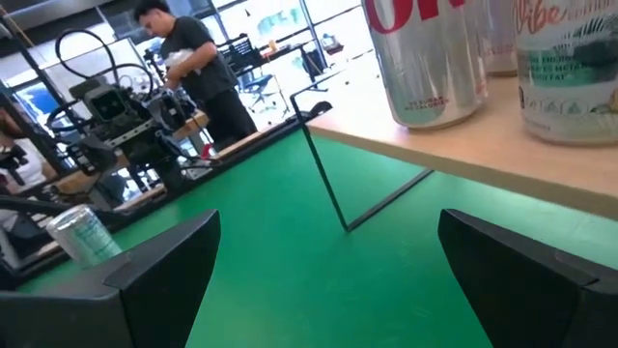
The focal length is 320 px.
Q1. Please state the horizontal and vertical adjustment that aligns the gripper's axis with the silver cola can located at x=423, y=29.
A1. right 5.3 cm / up 6.9 cm

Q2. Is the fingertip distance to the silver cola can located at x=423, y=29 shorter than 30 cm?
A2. yes

